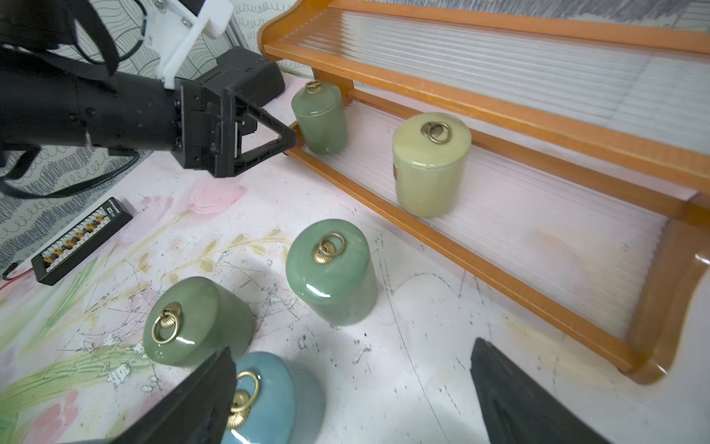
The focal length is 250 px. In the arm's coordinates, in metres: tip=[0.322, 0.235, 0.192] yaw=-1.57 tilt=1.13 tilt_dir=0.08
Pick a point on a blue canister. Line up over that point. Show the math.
Blue canister: at (279, 401)
Where the gripper would land: (383, 398)
Offset right in the picture ≈ -0.068 m
Offset up in the picture ≈ -0.007 m
Picture right, in the arm's axes = (cos(yaw), sin(yaw)) = (cos(-1.57), sin(-1.57)) = (0.001, -1.000)
Picture up, in the arm's axes = (-sin(yaw), cos(yaw)) = (1.000, 0.001)
Move = offset right × picture right + offset up × picture up = -0.068 × (0.001, -1.000) + (-0.007) × (1.000, 0.001) = (-0.007, 0.068) m
Target = tip + move = (0.322, 0.235) + (-0.007, 0.068) = (0.315, 0.303) m
Distance to move = √((-0.007)² + 0.068²) = 0.068 m
Already lined up (within 0.02 m)? 0.068 ≥ 0.02, so no
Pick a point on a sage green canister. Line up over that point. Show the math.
Sage green canister: at (200, 319)
Where the gripper would land: (383, 398)
Offset right in the picture ≈ -0.156 m
Offset up in the picture ≈ 0.050 m
Picture right, in the arm's axes = (cos(yaw), sin(yaw)) = (cos(-1.57), sin(-1.57)) = (0.001, -1.000)
Picture up, in the arm's axes = (-sin(yaw), cos(yaw)) = (1.000, 0.001)
Move = offset right × picture right + offset up × picture up = -0.156 × (0.001, -1.000) + 0.050 × (1.000, 0.001) = (0.050, 0.156) m
Target = tip + move = (0.322, 0.235) + (0.050, 0.156) = (0.372, 0.391) m
Distance to move = √(0.050² + 0.156²) = 0.164 m
Already lined up (within 0.02 m)? 0.164 ≥ 0.02, so no
